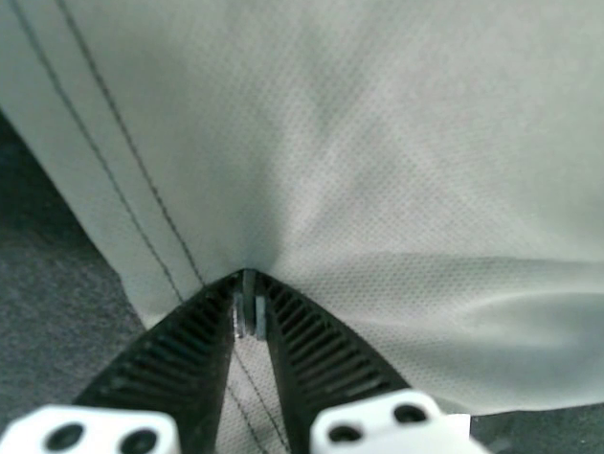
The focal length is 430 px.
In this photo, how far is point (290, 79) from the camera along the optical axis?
0.358 feet

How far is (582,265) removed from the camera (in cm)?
13.5

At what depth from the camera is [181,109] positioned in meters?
0.113

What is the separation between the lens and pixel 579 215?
12.6 cm

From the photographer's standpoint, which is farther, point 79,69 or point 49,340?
point 49,340

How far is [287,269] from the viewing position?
131mm

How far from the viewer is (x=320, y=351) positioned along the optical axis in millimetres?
96

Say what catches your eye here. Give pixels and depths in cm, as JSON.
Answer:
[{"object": "grey shirt", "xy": [378, 170], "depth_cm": 12.0}]

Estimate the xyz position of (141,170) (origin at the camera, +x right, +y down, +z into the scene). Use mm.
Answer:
(-45, -16, 121)

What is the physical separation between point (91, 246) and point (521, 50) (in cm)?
13.1

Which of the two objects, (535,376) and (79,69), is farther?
(535,376)

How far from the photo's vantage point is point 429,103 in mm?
115

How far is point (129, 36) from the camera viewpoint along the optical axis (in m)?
0.105

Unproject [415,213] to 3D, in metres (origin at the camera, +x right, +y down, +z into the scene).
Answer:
(0.033, -0.004, 0.126)

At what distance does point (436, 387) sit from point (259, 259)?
3.19 inches

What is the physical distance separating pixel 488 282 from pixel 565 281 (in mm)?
26

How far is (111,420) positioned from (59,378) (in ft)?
0.349
